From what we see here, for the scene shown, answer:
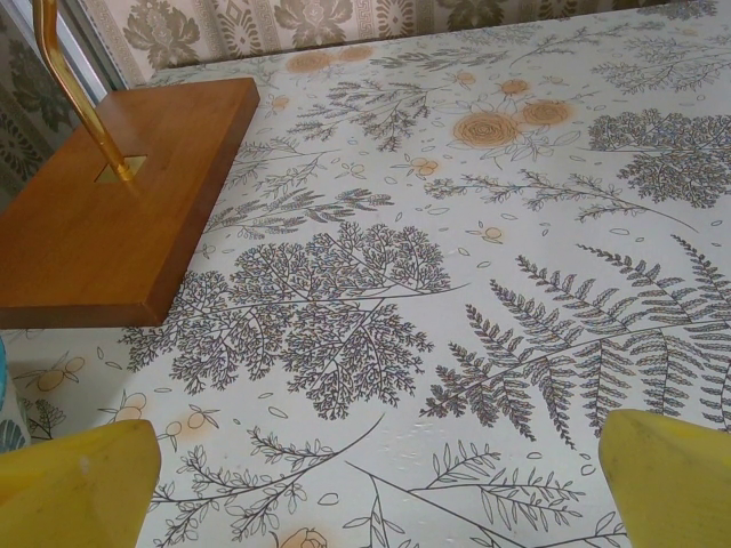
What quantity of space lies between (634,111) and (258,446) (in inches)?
11.27

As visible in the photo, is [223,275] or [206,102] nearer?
[223,275]

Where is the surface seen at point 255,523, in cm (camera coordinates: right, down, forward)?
(-3.9, 8.4, 14.9)

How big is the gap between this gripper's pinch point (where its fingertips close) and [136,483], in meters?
0.049

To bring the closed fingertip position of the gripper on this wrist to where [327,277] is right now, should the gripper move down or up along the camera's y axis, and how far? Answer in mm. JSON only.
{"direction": "up", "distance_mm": 33}

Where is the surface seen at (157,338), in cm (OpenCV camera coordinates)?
(-9.9, 3.0, 20.6)

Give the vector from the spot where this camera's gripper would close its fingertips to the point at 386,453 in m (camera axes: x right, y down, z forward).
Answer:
(0.004, 0.030, 0.065)

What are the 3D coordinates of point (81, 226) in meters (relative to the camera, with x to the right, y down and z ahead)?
(-0.157, -0.026, 0.240)

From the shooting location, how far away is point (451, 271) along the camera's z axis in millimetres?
210

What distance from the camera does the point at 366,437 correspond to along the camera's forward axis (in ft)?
0.537

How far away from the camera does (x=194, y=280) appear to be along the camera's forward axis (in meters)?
0.227

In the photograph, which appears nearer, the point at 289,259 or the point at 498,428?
the point at 498,428

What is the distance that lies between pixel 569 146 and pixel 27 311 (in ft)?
0.980

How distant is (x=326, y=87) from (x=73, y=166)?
0.606ft

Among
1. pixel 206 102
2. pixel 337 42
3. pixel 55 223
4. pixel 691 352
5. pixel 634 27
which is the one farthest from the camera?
pixel 337 42

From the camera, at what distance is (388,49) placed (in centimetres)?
37.4

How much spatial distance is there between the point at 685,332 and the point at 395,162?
17.2 centimetres

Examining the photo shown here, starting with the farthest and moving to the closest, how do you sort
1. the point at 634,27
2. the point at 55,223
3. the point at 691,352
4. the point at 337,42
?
the point at 337,42 → the point at 634,27 → the point at 55,223 → the point at 691,352

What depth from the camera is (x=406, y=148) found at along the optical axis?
27.8 centimetres

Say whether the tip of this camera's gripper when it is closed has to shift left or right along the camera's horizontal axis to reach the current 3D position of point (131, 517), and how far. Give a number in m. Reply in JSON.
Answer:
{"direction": "left", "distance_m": 0.048}

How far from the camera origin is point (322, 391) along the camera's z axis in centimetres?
17.8

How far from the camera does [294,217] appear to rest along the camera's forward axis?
0.249 metres

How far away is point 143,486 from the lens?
0.090m

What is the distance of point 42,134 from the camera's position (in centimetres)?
37.7

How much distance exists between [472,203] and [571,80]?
0.146 meters

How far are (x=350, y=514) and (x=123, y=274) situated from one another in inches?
5.98

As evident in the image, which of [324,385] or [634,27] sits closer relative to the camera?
[324,385]
